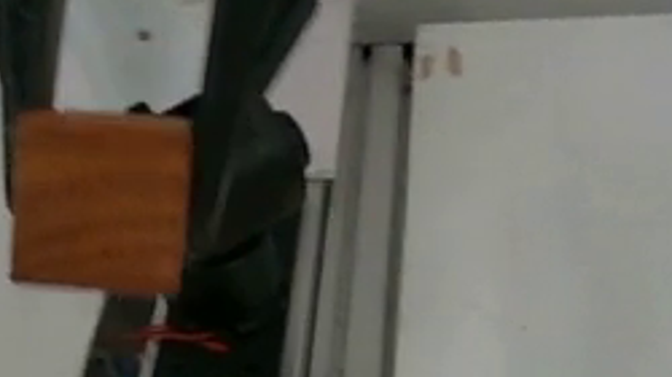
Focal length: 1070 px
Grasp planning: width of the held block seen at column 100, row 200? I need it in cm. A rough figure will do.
3 cm.
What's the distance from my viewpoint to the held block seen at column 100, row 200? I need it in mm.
188 mm.
